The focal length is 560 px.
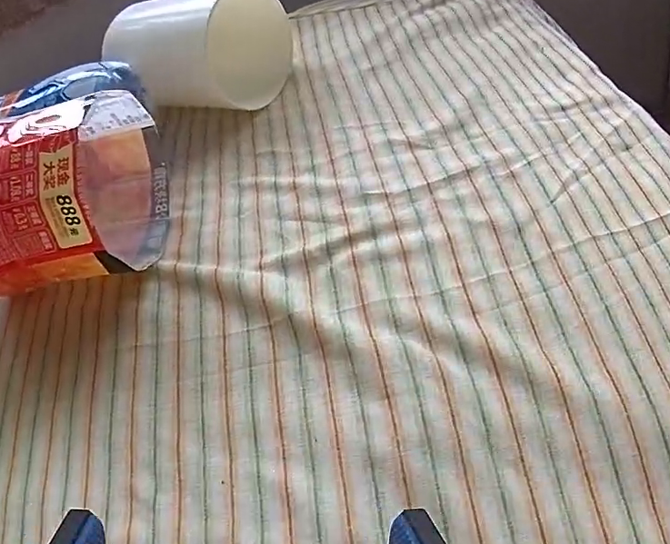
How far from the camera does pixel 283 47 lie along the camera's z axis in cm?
30.8

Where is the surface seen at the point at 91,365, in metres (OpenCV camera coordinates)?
(-0.097, 0.036, 0.208)

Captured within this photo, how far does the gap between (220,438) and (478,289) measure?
0.102m

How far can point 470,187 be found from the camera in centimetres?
22.9

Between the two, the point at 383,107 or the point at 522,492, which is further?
the point at 383,107

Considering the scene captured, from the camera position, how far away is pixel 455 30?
1.044ft

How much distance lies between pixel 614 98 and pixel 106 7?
41.0 centimetres

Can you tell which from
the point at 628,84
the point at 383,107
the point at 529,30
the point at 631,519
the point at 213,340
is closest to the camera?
the point at 631,519

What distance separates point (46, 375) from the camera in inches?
8.25

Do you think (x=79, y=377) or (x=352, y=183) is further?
(x=352, y=183)

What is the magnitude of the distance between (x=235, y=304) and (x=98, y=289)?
71 mm

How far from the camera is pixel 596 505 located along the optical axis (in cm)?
13.7

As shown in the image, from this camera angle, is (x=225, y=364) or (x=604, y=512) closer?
(x=604, y=512)

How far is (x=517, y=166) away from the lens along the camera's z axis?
232mm

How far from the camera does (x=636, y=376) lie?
0.159 meters

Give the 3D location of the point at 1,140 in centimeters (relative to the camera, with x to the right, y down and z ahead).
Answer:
(-12.8, -5.8, 19.1)

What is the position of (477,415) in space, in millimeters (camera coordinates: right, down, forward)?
(44, 42, 162)

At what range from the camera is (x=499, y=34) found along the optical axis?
31.4cm

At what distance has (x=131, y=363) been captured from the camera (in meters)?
0.204

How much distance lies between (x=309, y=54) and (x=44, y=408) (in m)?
0.247

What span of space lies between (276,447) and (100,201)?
116 millimetres

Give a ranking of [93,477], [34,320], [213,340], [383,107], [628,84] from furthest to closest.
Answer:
[628,84], [383,107], [34,320], [213,340], [93,477]
